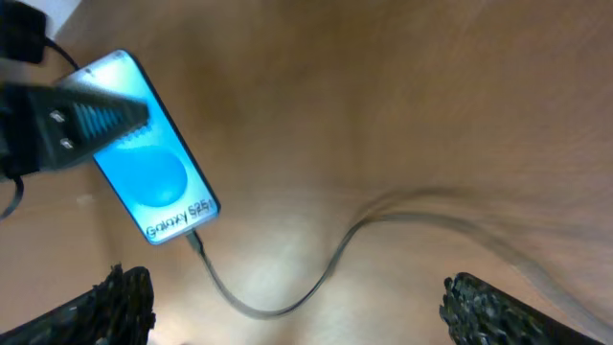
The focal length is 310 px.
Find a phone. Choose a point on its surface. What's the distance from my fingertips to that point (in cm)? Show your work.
Where the fingertips would meet: pixel (302, 285), depth ≈ 9.5 cm
Phone: pixel (147, 164), depth ≈ 25.9 cm
Forward = object depth - fingertip depth = 25.9 - 9.5 = 16.4 cm
Right of the fingertips ≈ -13.0 cm
Down from the fingertips ≈ -4.1 cm
Distance = √(forward² + right² + down²) = √(16.4² + (-13.0)² + (-4.1)²) = 21.3 cm
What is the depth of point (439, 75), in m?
0.225
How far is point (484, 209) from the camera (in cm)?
22.3
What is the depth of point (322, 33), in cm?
28.4
